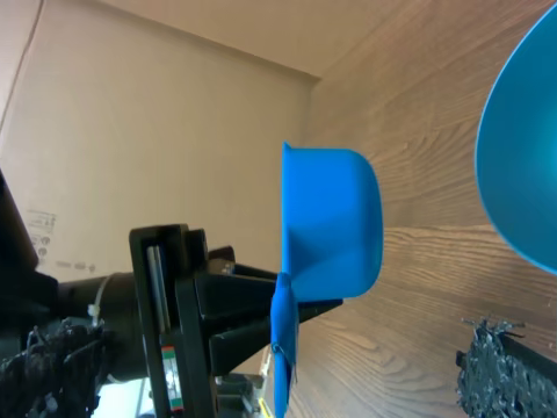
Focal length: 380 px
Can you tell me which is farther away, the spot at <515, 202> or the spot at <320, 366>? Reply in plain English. Of the spot at <515, 202> and the spot at <320, 366>, the more remote from the camera is the spot at <320, 366>.
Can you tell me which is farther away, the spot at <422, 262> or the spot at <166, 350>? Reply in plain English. Of the spot at <422, 262> and the spot at <166, 350>, the more remote from the camera is the spot at <422, 262>.
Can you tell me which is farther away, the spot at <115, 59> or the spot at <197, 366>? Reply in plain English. Of the spot at <115, 59> and the spot at <197, 366>, the more remote from the camera is the spot at <115, 59>.
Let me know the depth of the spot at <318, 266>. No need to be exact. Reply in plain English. Measured from the camera, the spot at <318, 266> is 17 cm away.
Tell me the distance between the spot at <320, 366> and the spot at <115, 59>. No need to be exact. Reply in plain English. The spot at <320, 366> and the spot at <115, 59> sit about 76 cm from each other.
